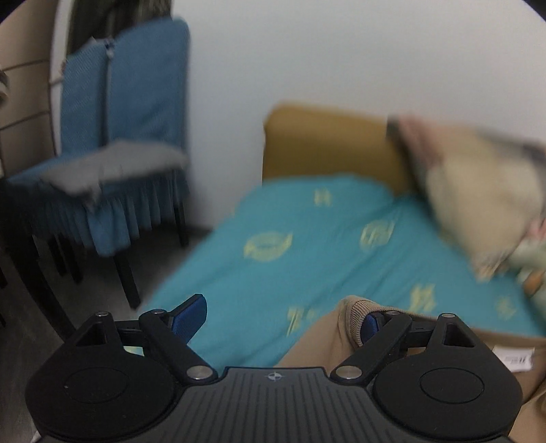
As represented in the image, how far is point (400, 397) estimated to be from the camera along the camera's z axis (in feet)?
0.15

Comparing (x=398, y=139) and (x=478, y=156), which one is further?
(x=398, y=139)

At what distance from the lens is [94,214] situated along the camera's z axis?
507 millimetres

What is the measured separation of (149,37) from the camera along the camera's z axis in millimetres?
568

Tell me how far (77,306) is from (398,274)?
89.7 cm

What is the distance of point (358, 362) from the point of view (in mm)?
65

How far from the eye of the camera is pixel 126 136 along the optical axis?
0.74 metres

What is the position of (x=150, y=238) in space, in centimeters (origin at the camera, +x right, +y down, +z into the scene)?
(-50.9, 0.1, 95.2)

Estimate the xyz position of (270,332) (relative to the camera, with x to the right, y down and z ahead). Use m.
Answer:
(-0.004, 0.075, 0.191)

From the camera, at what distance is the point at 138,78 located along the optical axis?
2.100 ft

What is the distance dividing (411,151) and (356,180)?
15.4cm

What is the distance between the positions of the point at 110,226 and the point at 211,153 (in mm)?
397

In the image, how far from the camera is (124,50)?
593 millimetres

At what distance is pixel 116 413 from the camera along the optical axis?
1.50 inches

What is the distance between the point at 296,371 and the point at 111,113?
102.6 cm

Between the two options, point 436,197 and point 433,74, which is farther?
point 433,74

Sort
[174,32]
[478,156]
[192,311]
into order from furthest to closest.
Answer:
1. [174,32]
2. [478,156]
3. [192,311]

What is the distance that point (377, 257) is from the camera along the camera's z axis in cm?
29.0

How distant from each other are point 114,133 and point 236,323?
916mm

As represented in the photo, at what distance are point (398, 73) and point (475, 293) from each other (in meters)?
0.58

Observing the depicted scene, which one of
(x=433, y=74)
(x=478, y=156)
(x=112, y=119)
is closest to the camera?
(x=478, y=156)

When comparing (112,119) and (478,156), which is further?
(112,119)

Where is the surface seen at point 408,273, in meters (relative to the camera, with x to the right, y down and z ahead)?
(0.158, 0.042, 0.271)
